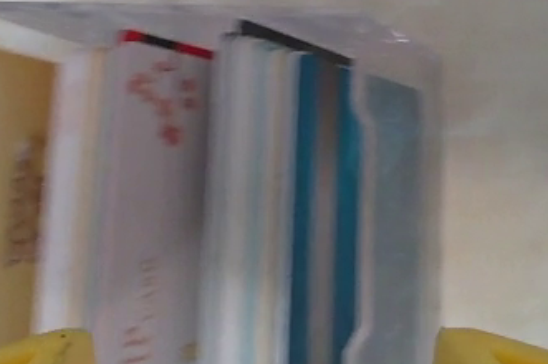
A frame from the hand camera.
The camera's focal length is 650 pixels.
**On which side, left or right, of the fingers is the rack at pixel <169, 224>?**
left

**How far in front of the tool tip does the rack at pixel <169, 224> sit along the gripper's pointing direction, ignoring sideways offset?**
5.8 cm

